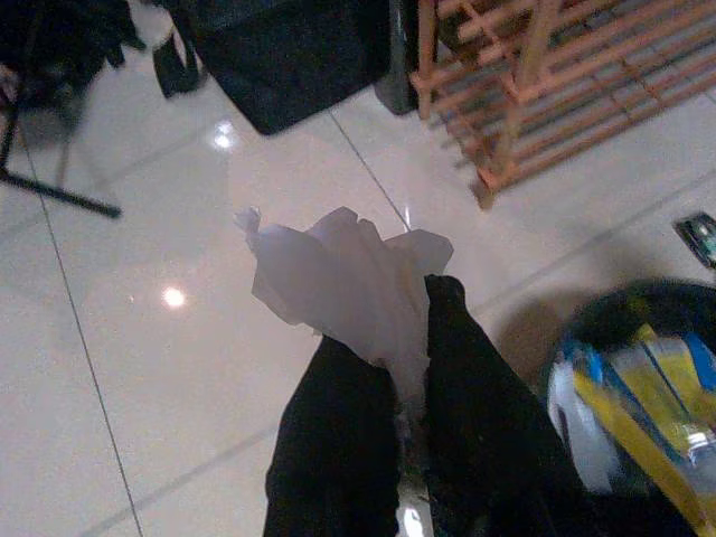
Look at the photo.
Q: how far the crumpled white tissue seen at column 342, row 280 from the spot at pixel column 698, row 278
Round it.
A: 80 cm
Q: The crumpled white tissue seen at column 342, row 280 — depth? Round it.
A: 7 cm
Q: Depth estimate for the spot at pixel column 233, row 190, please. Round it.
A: 84 cm
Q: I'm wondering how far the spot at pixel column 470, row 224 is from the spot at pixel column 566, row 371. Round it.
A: 34 cm
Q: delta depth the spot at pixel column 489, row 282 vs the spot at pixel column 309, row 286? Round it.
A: 65 cm
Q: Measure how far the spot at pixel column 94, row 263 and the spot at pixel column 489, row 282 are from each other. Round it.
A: 69 cm
